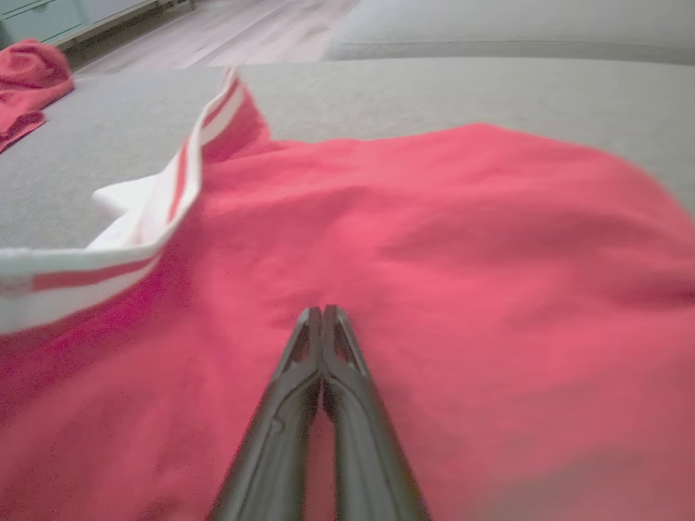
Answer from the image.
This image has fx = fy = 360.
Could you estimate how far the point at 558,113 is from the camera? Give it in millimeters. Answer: The camera is 225 millimeters from the point at 558,113.
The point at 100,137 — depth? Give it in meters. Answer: Estimated at 0.271 meters.
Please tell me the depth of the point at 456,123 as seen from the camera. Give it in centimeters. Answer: Approximately 22.3 centimeters.
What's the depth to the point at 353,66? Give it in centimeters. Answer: Close to 32.1 centimeters.
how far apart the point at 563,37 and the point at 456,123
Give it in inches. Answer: Looks like 15.0 inches.
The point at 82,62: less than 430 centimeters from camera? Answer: Yes.
